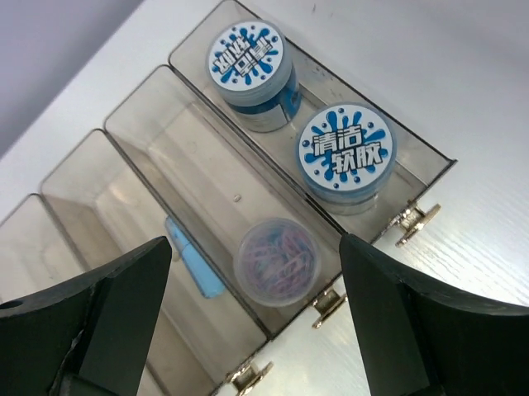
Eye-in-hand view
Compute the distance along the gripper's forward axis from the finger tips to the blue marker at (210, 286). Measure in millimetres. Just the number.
37
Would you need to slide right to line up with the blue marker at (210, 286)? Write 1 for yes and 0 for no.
0
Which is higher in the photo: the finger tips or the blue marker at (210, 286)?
the finger tips
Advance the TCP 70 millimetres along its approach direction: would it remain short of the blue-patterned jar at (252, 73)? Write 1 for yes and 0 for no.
1
